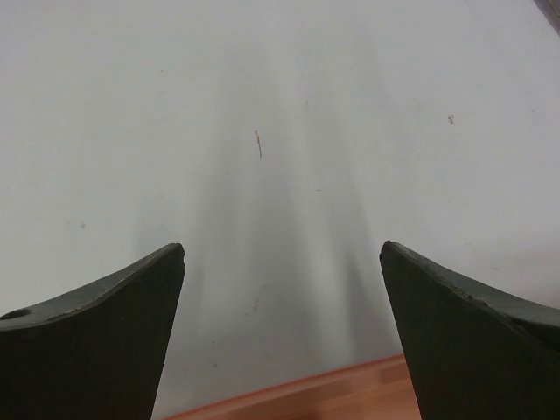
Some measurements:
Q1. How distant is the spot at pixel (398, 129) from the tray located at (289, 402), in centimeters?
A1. About 18.9 centimetres apart.

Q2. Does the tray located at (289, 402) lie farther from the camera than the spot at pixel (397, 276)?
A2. yes

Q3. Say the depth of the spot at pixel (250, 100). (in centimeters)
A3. It's about 27.3 centimetres away.

